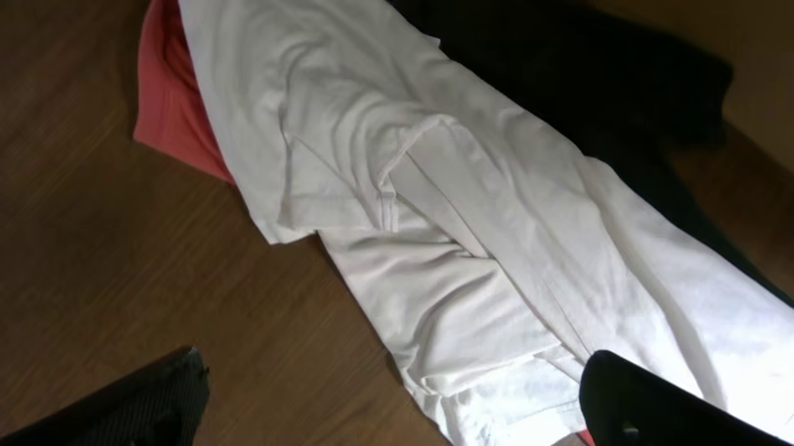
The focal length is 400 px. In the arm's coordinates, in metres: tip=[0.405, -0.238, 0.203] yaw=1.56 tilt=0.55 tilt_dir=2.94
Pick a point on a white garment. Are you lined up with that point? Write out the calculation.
White garment: pixel (516, 268)
Where the gripper would land: (362, 300)
Gap right in the picture ≈ 0.105 m
Gap up in the picture ≈ 0.023 m
Picture right, in the arm's axes = (cos(yaw), sin(yaw)) = (cos(1.56), sin(1.56)) = (0.011, 1.000)
Picture up, in the arm's axes = (-sin(yaw), cos(yaw)) = (-1.000, 0.011)
Move = gap right × picture right + gap up × picture up = 0.105 × (0.011, 1.000) + 0.023 × (-1.000, 0.011) = (-0.022, 0.105) m
New position = tip + move = (0.405, -0.238) + (-0.022, 0.105) = (0.383, -0.133) m
Distance to move = √((-0.022)² + 0.105²) = 0.107 m
Lined up (within 0.02 m)? 0.107 ≥ 0.02, so no
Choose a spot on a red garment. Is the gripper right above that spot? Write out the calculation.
Red garment: pixel (171, 129)
Where the gripper would land: (362, 300)
Gap right in the picture ≈ -0.139 m
Gap up in the picture ≈ 0.122 m
Picture right, in the arm's axes = (cos(yaw), sin(yaw)) = (cos(1.56), sin(1.56)) = (0.011, 1.000)
Picture up, in the arm's axes = (-sin(yaw), cos(yaw)) = (-1.000, 0.011)
Move = gap right × picture right + gap up × picture up = -0.139 × (0.011, 1.000) + 0.122 × (-1.000, 0.011) = (-0.124, -0.138) m
New position = tip + move = (0.405, -0.238) + (-0.124, -0.138) = (0.281, -0.376) m
Distance to move = √((-0.124)² + (-0.138)²) = 0.186 m
Lined up (within 0.02 m)? 0.186 ≥ 0.02, so no
